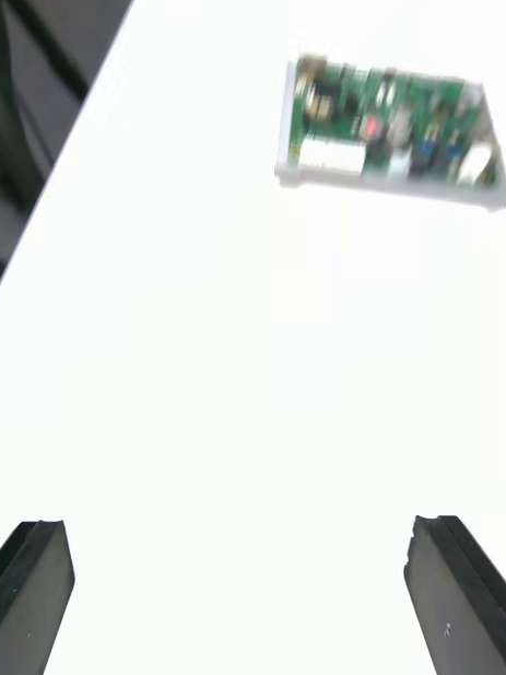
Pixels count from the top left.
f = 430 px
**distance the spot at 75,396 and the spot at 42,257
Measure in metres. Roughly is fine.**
I'd say 0.17m.

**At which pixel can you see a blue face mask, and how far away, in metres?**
This photo doesn't show any blue face mask.

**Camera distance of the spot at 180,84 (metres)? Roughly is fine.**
It's roughly 0.62m from the lens.

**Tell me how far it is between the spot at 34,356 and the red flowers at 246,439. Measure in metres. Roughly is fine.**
I don't see any red flowers in this image.

